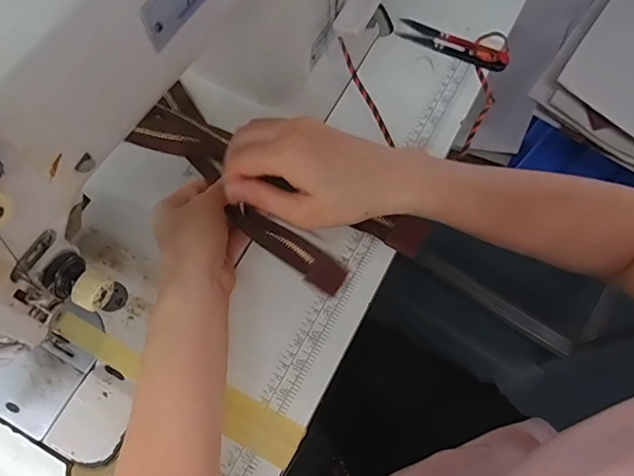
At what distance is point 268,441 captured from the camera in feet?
1.025

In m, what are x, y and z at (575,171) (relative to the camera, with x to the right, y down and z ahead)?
(0.326, -0.080, 0.643)

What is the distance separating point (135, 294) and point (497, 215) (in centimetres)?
27.1

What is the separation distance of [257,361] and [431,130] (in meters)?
0.255

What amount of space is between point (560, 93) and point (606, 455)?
423 mm

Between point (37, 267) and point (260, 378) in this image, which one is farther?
point (260, 378)

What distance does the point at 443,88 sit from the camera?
0.453 m

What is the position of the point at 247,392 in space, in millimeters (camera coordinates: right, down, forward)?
(-52, 114, 323)

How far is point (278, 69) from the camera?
1.356ft

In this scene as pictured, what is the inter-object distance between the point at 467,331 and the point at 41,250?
1110mm

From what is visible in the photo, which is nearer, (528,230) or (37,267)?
(37,267)

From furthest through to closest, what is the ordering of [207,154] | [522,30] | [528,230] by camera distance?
[522,30]
[207,154]
[528,230]

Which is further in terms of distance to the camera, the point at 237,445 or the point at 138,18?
the point at 237,445

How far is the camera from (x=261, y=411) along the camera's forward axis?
0.320 meters

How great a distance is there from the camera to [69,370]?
317 mm

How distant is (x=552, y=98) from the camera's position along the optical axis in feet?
1.826

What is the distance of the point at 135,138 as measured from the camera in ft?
1.319

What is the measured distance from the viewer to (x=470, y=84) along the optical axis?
0.460 metres

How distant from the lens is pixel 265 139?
0.309 m

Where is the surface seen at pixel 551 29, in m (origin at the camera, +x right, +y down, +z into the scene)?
(0.388, -0.344, 0.878)

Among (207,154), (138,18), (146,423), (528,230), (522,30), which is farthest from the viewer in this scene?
(522,30)

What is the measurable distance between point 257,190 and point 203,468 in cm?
17.7
